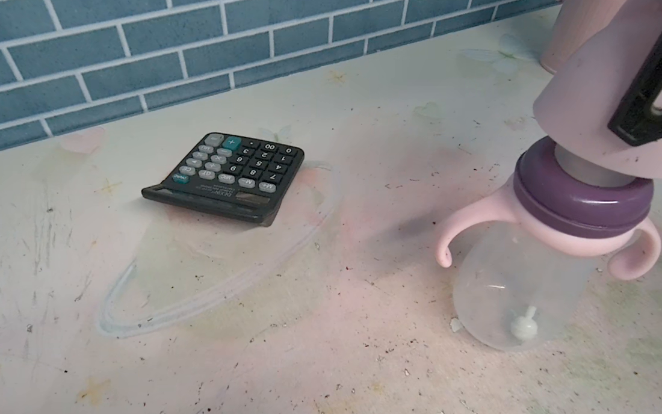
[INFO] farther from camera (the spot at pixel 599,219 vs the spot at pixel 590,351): the spot at pixel 590,351
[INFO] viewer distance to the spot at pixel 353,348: 30.3 cm
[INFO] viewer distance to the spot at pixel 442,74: 58.4 cm
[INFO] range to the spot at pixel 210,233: 37.1 cm
